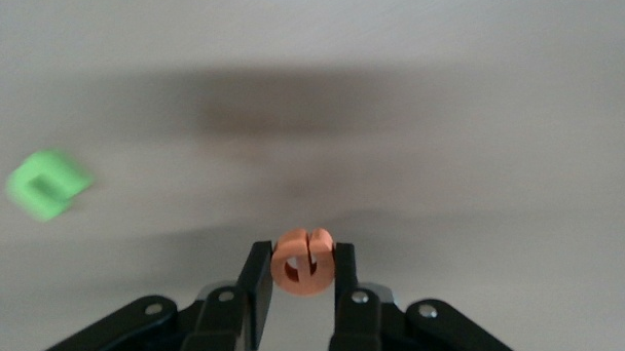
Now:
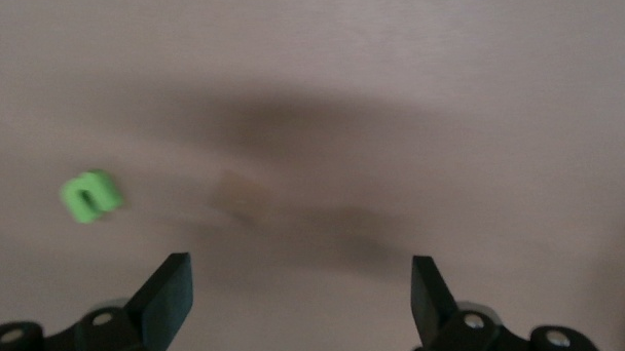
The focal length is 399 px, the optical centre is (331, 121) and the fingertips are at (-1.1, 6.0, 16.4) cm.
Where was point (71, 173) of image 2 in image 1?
[17, 161]
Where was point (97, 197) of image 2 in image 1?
[57, 180]
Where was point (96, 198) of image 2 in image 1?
[55, 182]
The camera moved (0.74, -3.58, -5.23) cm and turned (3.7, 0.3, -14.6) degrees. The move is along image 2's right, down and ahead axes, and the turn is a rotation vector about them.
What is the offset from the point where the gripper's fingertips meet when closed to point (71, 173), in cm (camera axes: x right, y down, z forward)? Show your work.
Match in image 1: (17, 161)
Lens distortion: small
Without the rotation = (17, 161) rotated by (-3.7, -0.3, 14.6) degrees = (10, 106)
Shift in y = 106 - 173 = -67 px
Pixels from centre = 106 - 121 = -15 px
Depth = (focal length × move down - pixels from centre × move ahead) / shift = (399 × (-3.58) - (-15) × (-5.23)) / (-67) = (-1428.42 - 78.45) / (-67) = -1506.87 / (-67) = 22.5 cm
Right of the camera ≈ -14.8 cm
Down from the camera ≈ 3.0 cm
From the fingertips = (right, down, depth) - fingertips = (-14.8, 3.0, 22.5) - (-1.1, 6.0, 16.4) = (-13.7, -3.0, 6.1) cm
If I closed now, would that point be between the fingertips? no
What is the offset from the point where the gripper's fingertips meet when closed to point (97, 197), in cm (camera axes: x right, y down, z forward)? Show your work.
Match in image 1: (57, 180)
Lens distortion: small
Without the rotation = (57, 180) rotated by (-3.7, -0.3, 14.6) degrees = (43, 134)
Shift in y = 134 - 197 = -63 px
Pixels from centre = 134 - 121 = 13 px
Depth = (focal length × move down - pixels from centre × move ahead) / shift = (399 × (-3.58) - 13 × (-5.23)) / (-63) = (-1428.42 - (-67.99)) / (-63) = -1360.43 / (-63) = 21.6 cm
Right of the camera ≈ -12.8 cm
Down from the camera ≈ 4.2 cm
From the fingertips = (right, down, depth) - fingertips = (-12.8, 4.2, 21.6) - (-1.1, 6.0, 16.4) = (-11.7, -1.8, 5.2) cm
If I closed now, would that point be between the fingertips? no
